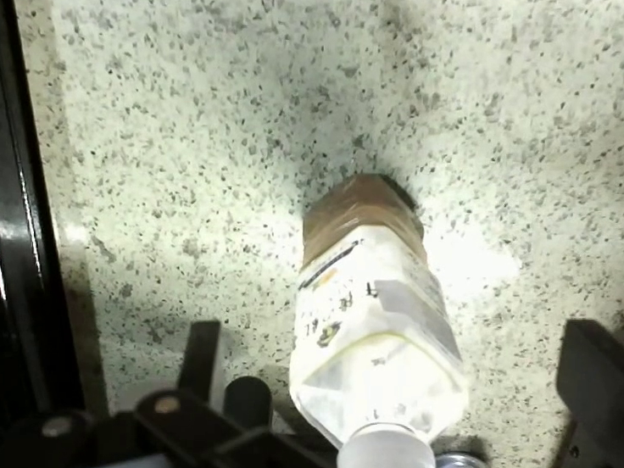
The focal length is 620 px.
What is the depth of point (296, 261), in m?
0.40
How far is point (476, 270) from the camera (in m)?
0.39
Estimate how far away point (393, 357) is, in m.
0.23
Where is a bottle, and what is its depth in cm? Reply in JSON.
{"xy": [379, 382], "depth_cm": 22.5}
